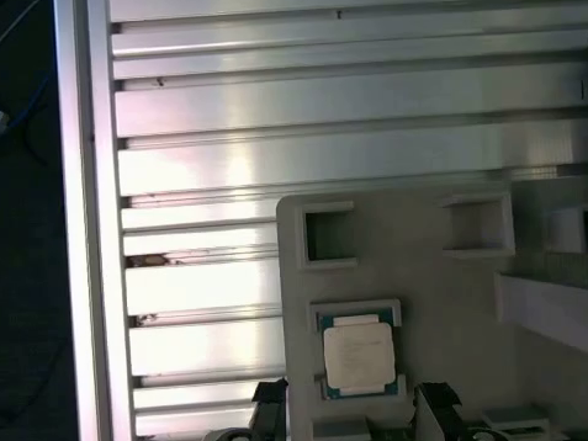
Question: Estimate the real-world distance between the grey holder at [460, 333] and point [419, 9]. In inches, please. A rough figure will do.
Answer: 9

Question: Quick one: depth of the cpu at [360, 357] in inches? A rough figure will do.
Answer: 12

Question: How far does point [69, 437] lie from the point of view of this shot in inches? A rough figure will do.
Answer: 45

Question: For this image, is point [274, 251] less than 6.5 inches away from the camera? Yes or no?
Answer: no

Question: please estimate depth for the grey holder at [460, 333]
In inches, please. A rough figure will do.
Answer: 12

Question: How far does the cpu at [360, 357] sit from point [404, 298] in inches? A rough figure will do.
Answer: 2

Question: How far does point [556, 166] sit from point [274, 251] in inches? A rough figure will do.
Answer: 8

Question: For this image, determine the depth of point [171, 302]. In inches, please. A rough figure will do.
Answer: 13

